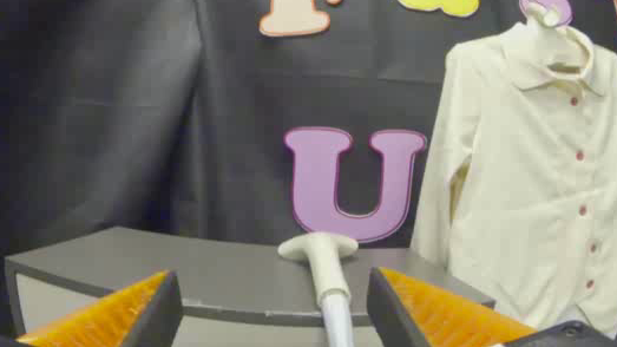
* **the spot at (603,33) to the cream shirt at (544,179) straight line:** 88cm
